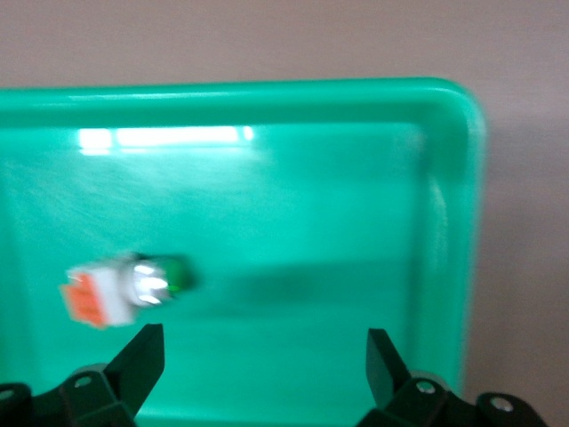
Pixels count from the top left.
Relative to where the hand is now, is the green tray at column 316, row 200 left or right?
Right

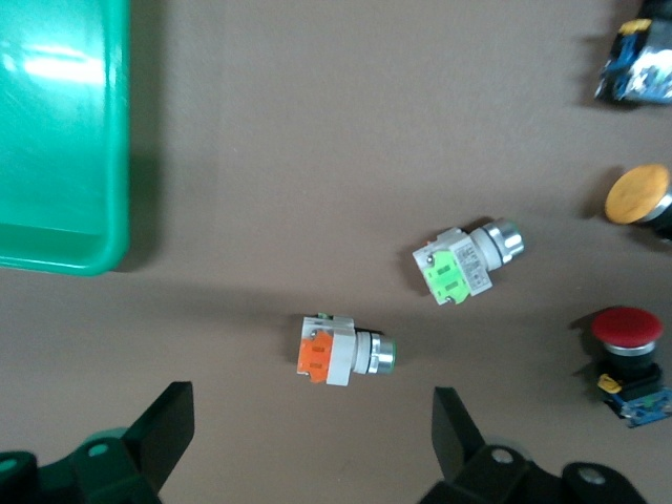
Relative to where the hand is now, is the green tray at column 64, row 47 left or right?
Left

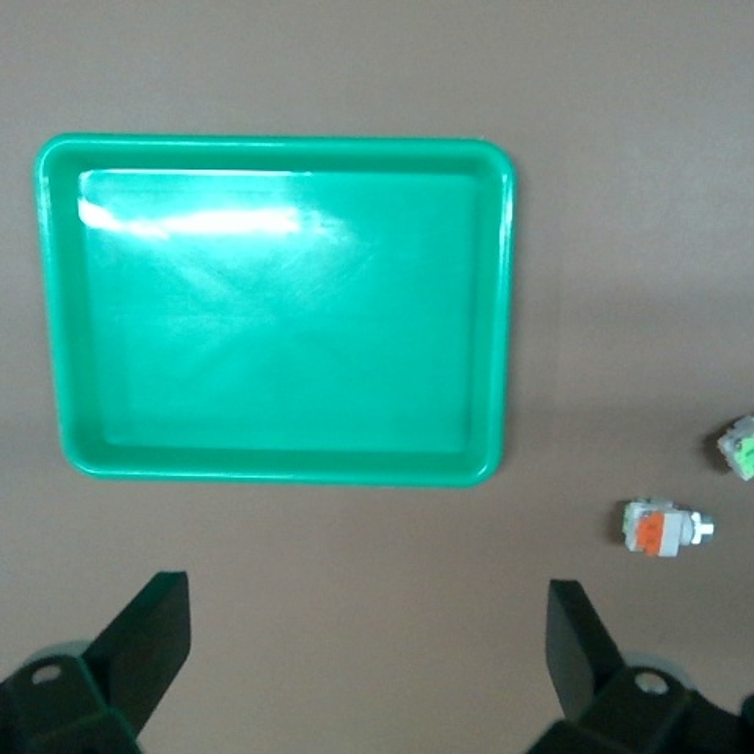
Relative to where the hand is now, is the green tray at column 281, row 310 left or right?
Left

